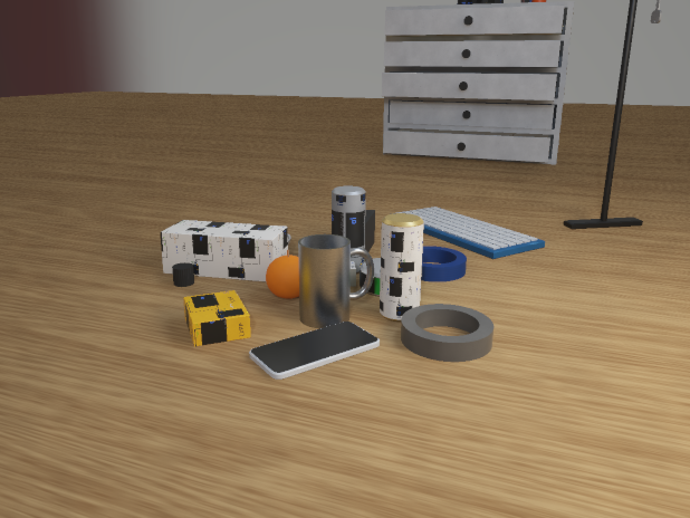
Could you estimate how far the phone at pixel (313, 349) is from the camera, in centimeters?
Around 67.2 cm
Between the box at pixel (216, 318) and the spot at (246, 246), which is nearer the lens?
The box at pixel (216, 318)
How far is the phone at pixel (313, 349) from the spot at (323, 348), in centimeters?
Around 1.2 cm
